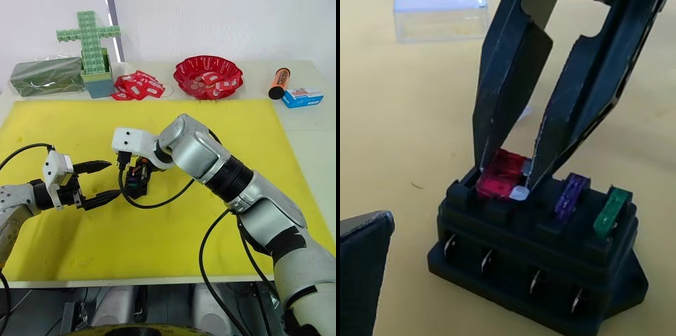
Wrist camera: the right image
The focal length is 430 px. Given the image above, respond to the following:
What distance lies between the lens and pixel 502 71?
0.475 ft

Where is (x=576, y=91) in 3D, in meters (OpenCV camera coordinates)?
(0.021, -0.023, 0.133)

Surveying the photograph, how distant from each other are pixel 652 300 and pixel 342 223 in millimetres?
109

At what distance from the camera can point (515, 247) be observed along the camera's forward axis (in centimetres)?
14.0

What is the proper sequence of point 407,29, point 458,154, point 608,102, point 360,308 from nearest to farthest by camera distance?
point 360,308, point 608,102, point 458,154, point 407,29

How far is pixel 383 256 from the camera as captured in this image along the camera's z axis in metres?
0.095

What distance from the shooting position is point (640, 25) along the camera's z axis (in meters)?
0.129

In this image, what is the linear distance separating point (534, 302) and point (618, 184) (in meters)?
0.076

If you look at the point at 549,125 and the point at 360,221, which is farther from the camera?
the point at 549,125

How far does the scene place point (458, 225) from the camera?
0.147m

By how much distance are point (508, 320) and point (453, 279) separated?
0.081 feet

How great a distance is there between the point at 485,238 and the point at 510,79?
0.054 m

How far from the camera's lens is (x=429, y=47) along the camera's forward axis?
12.27 inches

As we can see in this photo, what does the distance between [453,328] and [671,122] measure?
0.534ft

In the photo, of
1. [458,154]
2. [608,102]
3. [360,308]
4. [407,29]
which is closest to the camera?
[360,308]

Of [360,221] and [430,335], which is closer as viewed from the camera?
[360,221]

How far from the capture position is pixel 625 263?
0.487 feet

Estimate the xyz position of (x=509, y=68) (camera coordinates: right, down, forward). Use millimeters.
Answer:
(0, -33, 144)

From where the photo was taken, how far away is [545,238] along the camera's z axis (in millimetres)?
135

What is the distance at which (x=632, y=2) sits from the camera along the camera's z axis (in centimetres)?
13.0

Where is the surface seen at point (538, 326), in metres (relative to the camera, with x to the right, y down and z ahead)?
(0.010, 0.052, 0.140)

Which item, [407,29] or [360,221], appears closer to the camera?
[360,221]
